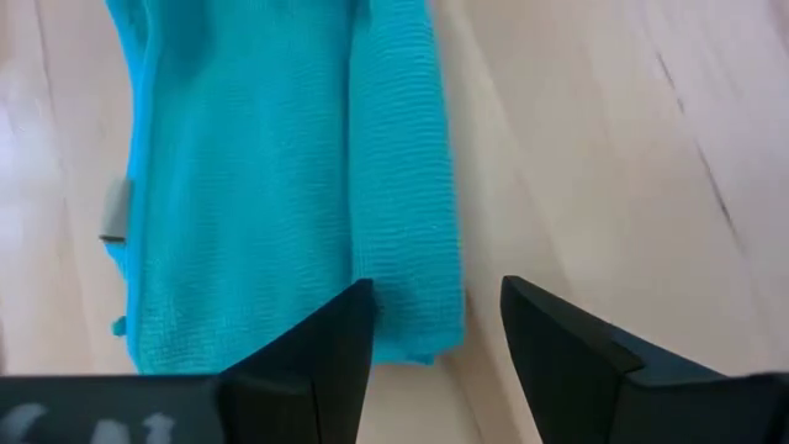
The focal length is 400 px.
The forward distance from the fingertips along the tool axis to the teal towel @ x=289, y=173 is 2.9 cm.
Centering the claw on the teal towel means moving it 4.5 cm left and 2.8 cm up.
